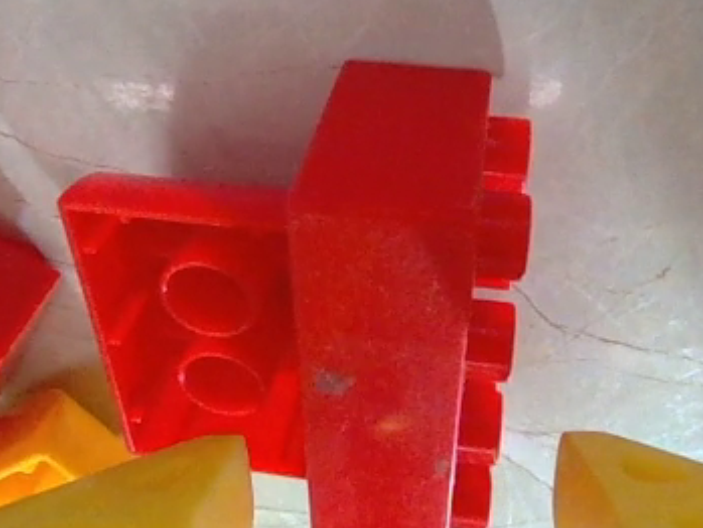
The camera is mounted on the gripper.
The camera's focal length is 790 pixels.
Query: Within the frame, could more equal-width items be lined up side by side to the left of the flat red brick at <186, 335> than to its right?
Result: no
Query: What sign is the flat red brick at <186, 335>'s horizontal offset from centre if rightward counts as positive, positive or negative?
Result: negative
